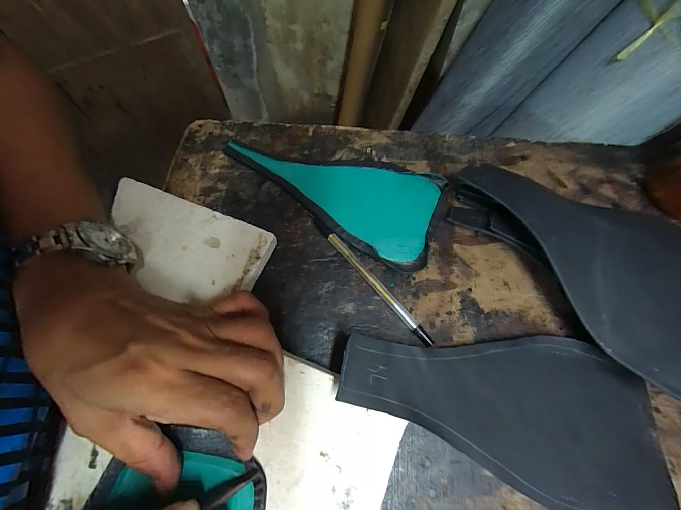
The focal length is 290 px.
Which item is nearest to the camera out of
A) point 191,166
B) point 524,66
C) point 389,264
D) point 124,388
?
point 124,388

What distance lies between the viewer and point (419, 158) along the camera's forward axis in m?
0.29

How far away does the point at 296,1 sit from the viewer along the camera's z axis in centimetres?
67.5

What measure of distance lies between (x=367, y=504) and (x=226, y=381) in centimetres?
10.7

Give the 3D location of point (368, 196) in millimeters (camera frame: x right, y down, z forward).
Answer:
(25, -52, 260)

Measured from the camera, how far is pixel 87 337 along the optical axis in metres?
0.14

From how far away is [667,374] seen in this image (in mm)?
180

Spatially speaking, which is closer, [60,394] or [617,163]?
[60,394]

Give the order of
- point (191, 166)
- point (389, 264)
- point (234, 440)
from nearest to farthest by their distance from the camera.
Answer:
point (234, 440) → point (389, 264) → point (191, 166)

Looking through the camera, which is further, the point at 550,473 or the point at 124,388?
the point at 550,473

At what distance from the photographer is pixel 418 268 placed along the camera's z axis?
0.24 metres

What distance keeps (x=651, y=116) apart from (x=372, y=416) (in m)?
0.36

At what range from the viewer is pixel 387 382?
185 mm

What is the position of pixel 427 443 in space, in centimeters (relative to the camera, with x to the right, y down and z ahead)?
(5.8, 12.7, 19.7)

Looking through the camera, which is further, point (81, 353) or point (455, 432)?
point (455, 432)

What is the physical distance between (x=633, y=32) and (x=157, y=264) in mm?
436

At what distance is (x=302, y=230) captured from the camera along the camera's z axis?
257 mm

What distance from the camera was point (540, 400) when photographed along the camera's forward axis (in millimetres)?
204

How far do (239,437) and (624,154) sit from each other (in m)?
0.41

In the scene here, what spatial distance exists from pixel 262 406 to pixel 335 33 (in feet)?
2.63

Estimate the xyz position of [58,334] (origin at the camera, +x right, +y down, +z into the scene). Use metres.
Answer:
(-0.136, 0.038, 0.141)

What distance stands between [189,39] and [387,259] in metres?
0.82

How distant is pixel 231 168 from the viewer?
280mm
